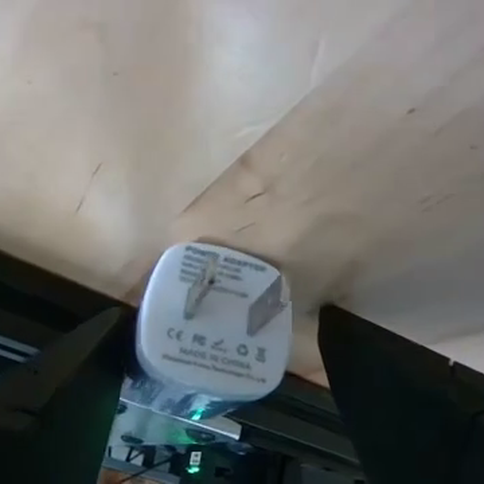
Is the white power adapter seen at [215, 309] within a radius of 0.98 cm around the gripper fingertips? nope
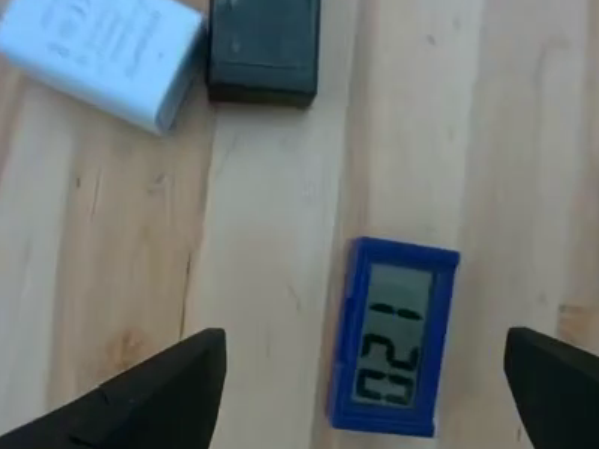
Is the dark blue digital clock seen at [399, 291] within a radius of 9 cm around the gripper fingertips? yep
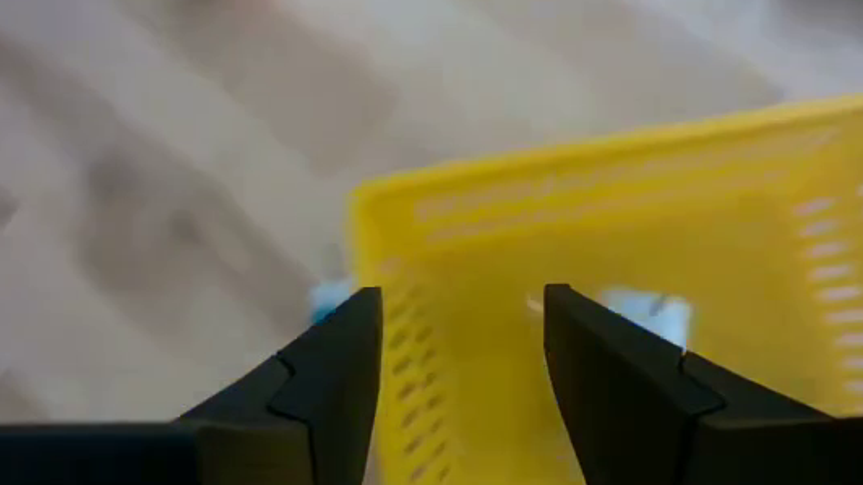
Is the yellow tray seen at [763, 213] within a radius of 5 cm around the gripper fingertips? nope
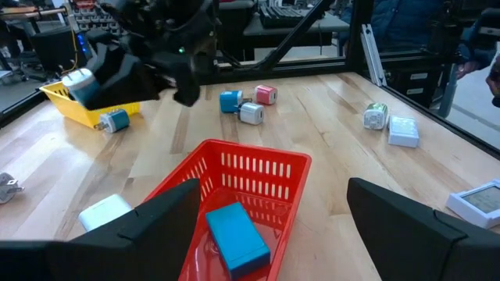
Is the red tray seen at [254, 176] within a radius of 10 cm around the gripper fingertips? nope
